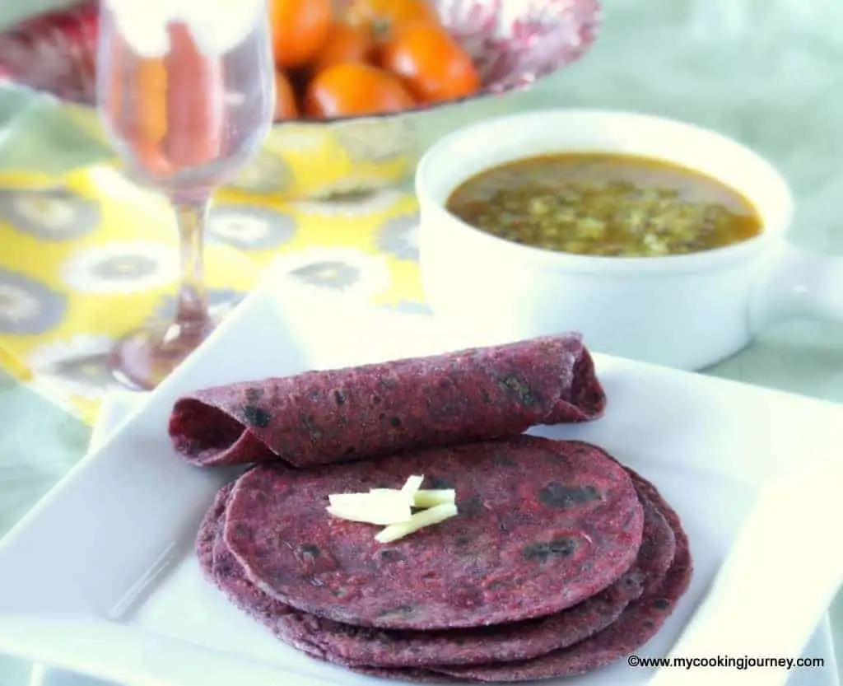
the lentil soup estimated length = 134 mm
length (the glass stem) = 56 mm
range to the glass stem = 903 mm
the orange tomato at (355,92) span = 48 mm
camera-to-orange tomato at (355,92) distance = 987 mm
